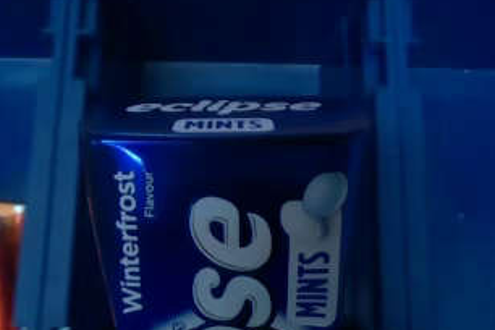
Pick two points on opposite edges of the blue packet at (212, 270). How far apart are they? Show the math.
True span ~ 3.1 cm
Edge pixels: (104, 270), (342, 270)
Span in pixels = 342 - 104 = 238 px
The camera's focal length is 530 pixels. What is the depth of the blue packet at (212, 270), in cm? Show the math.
Distance = focal length * true span / span in pixels = 530 * 3.1 / 238 = 6.9 cm
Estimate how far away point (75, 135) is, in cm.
15.6
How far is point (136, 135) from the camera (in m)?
0.066
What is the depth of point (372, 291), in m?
0.151
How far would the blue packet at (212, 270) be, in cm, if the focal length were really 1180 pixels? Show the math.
Distance = focal length * true span / span in pixels = 1180 * 3.1 / 238 = 15.4 cm
